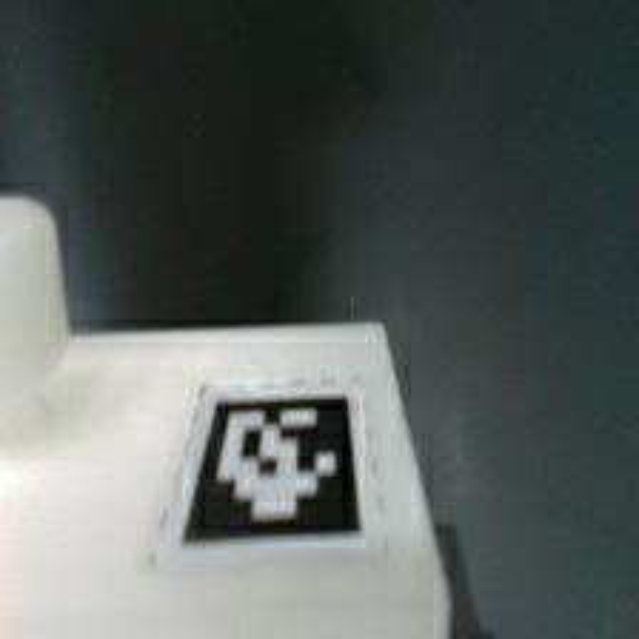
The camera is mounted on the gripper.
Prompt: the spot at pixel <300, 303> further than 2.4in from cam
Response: Yes.

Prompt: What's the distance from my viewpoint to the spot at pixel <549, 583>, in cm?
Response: About 16.0cm from the camera.

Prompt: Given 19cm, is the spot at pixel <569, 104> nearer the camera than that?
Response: Yes.

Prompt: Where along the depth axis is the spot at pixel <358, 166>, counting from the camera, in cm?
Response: Roughly 12.6cm from the viewpoint.

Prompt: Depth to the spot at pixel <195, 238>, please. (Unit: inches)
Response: It's roughly 5.1in from the lens.

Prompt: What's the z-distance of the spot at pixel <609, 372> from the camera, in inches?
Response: About 5.6in.

